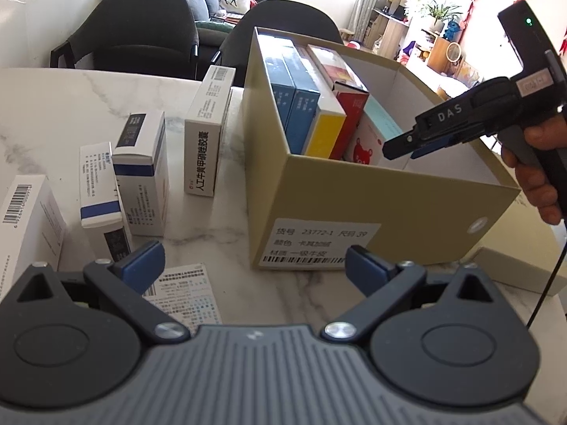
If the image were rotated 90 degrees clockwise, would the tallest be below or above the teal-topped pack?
Above
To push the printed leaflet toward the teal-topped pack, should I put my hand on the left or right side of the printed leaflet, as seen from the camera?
Left
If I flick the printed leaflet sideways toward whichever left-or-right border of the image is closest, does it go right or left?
Left
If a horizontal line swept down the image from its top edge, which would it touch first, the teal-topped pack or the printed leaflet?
The teal-topped pack
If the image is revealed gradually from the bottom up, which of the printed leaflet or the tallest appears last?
The tallest
